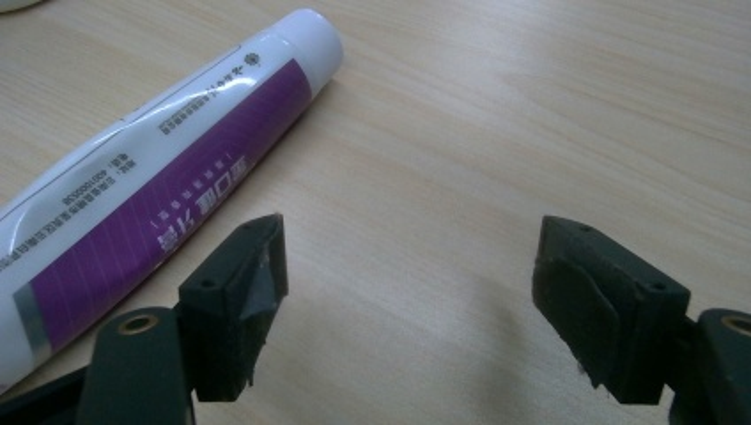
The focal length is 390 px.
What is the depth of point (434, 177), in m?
0.14
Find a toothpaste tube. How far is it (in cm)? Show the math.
Position in the image: (167, 177)
Edges: (103, 131), (189, 237)
Apparent size = √((189 - 103)² + (237 - 131)²) = 136 px
True size ≈ 3.8 cm
Depth = focal length × true size / apparent size = 390 × 3.8 / 136 = 10.9 cm
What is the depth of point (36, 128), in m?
0.15
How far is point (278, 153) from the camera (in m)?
0.14
